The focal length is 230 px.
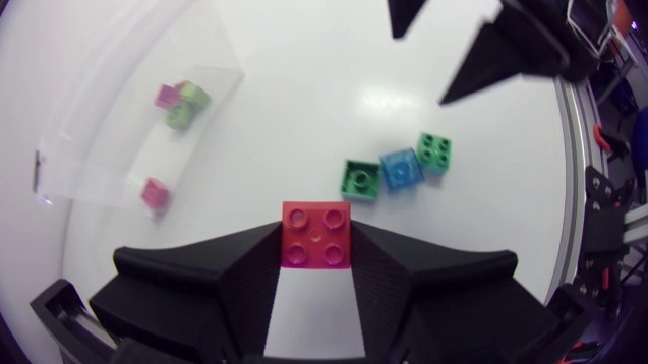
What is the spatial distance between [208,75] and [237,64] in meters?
0.05

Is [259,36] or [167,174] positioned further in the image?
[259,36]

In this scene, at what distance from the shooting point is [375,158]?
220 mm

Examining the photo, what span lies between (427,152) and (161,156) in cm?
33.1

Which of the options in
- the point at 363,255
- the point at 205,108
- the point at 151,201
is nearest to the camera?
the point at 363,255

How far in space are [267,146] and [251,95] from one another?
8.4 cm

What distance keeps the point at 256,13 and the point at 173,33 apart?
0.26m

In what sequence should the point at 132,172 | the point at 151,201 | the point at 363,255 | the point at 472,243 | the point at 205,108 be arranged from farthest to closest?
the point at 132,172, the point at 205,108, the point at 151,201, the point at 472,243, the point at 363,255

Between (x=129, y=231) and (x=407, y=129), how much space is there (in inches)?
15.79

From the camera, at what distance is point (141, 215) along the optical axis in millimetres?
253

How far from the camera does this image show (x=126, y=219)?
258 mm

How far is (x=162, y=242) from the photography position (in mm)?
235

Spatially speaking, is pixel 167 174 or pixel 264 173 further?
pixel 167 174

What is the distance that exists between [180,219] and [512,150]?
39.5 cm

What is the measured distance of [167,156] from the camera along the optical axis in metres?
0.26

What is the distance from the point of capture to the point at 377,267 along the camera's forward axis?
65 mm

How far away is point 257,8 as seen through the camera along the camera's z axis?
0.34m

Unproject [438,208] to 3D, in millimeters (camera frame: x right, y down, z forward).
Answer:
(107, 27, 196)

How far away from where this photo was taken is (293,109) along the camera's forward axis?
25.3 centimetres

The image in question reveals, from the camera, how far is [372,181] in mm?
200

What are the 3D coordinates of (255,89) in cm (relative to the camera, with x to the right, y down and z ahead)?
(-8.8, -11.9, 27.3)

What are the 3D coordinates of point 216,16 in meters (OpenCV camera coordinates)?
(-0.120, -0.182, 0.187)

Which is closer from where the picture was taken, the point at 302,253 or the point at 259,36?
the point at 302,253
